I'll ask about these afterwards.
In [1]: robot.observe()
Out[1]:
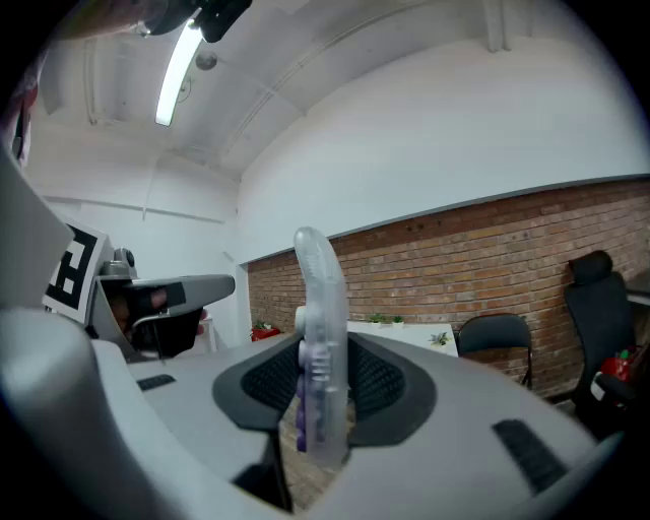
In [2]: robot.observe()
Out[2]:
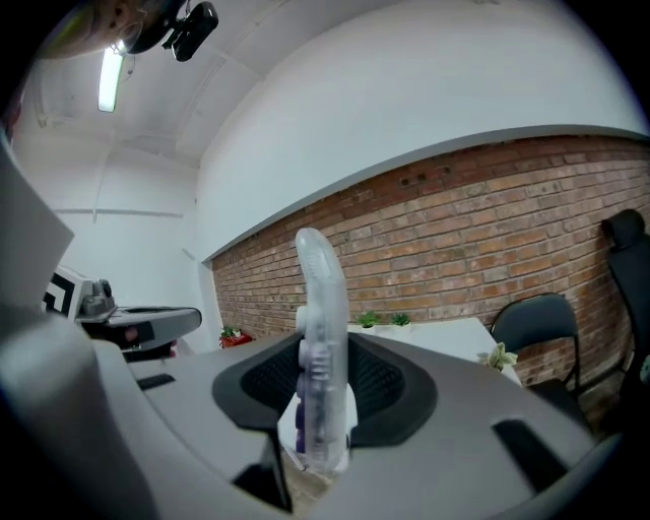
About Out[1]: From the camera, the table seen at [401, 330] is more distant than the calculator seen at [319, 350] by 730 mm.
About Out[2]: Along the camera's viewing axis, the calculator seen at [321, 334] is 93 mm out.
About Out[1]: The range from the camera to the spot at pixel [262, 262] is 2002 mm.
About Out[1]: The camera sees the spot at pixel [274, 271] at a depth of 1811 mm.
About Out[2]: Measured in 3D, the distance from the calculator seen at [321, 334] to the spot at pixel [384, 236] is 637 mm.
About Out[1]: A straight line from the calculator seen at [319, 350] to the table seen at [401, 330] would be 939 mm long.
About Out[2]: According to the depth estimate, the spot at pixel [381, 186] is 643 mm from the camera.
